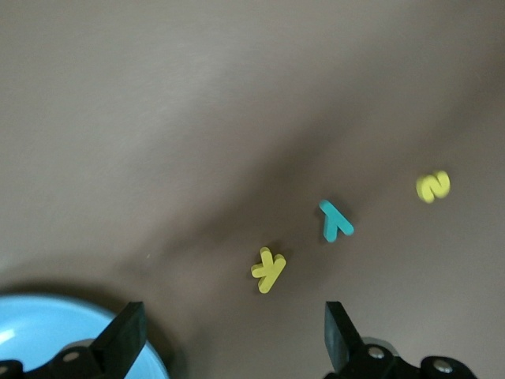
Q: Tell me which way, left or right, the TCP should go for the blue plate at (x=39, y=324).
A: My answer: left.
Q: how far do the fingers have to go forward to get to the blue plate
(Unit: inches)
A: 2.3in along the approach axis.
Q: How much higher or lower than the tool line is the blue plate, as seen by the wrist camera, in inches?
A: Looks like 1.6in down.
